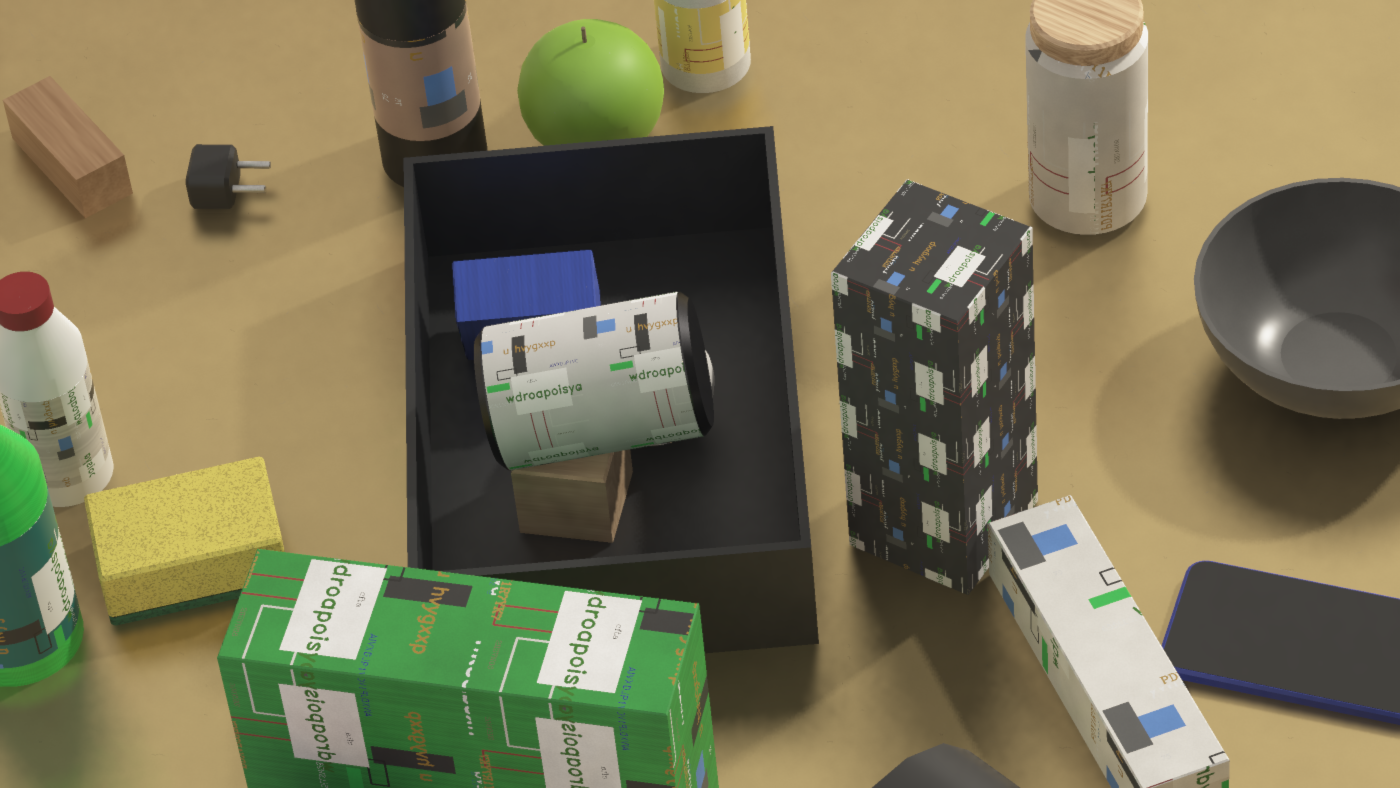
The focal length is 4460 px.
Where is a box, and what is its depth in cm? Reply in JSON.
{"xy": [936, 382], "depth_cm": 216.0}
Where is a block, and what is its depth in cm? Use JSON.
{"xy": [68, 146], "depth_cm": 249.5}
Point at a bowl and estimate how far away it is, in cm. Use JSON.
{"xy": [1309, 296], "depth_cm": 238.4}
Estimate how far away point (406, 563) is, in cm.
230.9
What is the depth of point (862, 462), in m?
2.240
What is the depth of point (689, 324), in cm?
223.6
